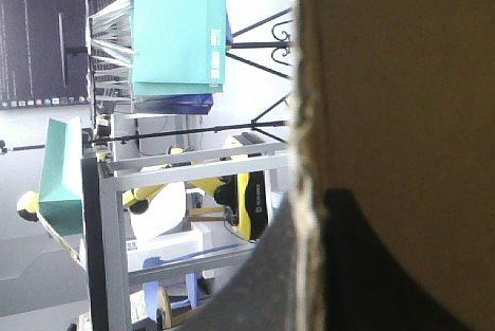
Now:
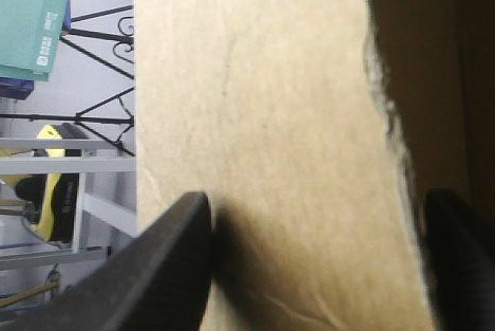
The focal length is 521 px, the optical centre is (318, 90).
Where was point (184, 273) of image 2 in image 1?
on the gripper
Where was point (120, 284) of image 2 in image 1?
on the gripper
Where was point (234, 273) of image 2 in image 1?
moved
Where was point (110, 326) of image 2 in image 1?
on the gripper
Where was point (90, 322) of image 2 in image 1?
on the gripper
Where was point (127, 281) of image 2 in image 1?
on the gripper
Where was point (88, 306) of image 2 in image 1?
on the gripper
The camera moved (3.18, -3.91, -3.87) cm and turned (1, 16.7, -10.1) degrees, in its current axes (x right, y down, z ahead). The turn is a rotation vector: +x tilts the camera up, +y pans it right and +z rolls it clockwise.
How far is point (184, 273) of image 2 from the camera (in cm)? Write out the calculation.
In image 1: it moves with the camera, so can't triangulate
Estimated depth ~ 9.4 cm
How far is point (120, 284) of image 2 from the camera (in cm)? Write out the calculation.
In image 1: it moves with the camera, so can't triangulate
Estimated depth ~ 7.8 cm
